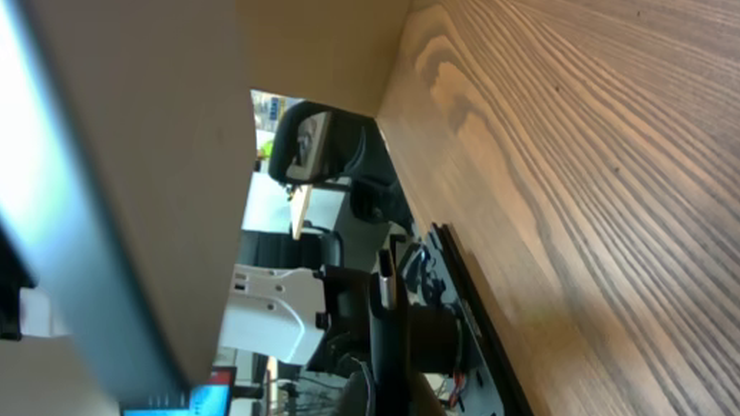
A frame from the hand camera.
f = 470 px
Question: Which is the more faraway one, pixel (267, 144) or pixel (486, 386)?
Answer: Pixel (267, 144).

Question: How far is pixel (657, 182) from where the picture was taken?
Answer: 10.8 in.

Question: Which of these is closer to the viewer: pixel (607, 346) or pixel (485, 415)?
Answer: Pixel (607, 346).

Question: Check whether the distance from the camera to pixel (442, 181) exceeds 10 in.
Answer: Yes.

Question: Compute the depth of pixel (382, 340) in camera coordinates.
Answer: 3.4 in.

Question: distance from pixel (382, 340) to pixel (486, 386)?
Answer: 12.9 in.

